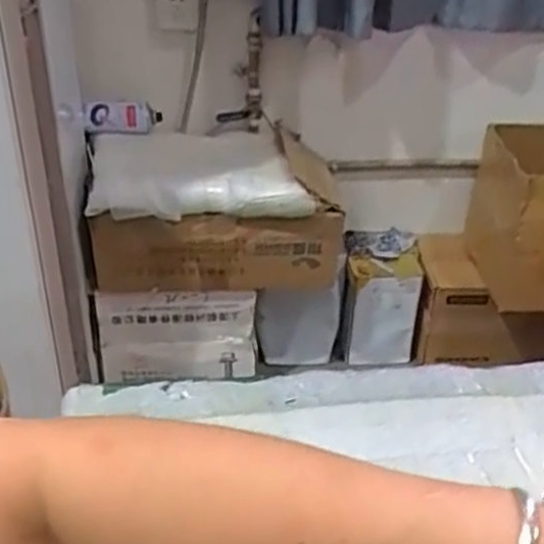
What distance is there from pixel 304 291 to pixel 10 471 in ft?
4.637

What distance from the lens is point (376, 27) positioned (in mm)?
1613

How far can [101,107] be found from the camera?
1643 mm

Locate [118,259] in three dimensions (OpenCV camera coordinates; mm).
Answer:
(-312, -22, 1574)

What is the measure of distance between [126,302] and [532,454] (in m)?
1.251

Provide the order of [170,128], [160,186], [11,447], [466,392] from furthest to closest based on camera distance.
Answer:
[170,128]
[160,186]
[466,392]
[11,447]

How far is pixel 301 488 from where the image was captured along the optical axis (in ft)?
0.907

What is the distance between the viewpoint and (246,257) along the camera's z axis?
5.222ft

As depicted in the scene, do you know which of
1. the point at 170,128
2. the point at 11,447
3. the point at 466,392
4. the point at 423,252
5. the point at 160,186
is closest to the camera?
the point at 11,447

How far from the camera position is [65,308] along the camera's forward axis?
174.6 centimetres

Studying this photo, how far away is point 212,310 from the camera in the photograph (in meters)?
1.671

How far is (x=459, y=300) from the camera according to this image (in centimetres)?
173.7

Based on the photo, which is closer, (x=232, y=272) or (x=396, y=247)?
(x=232, y=272)

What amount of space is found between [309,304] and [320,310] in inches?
1.40

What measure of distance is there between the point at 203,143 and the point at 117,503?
4.750 feet

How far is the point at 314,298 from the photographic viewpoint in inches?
66.63

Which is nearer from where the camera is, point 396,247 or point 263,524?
point 263,524

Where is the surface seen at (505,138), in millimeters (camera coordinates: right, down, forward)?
(526, -298, 1706)

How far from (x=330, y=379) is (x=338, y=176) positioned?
53.12 inches

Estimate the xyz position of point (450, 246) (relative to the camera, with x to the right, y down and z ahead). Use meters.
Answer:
(0.449, -0.063, 1.886)

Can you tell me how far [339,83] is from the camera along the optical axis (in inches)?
69.11

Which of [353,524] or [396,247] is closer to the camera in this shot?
[353,524]

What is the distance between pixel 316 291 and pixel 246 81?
0.487 meters
